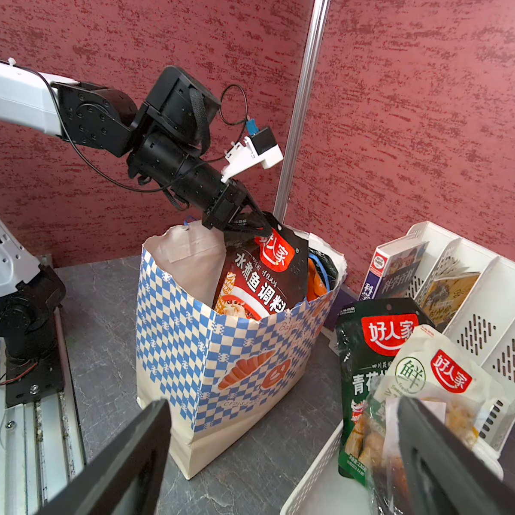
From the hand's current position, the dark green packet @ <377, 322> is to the right.
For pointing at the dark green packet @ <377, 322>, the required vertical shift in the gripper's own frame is down.
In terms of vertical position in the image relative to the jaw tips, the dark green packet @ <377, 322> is further up.
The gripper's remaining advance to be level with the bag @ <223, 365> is 167 mm.
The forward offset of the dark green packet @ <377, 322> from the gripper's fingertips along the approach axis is 297 mm.
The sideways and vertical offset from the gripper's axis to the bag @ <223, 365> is 64 mm left and 156 mm down.
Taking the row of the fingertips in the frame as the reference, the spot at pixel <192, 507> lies below it.
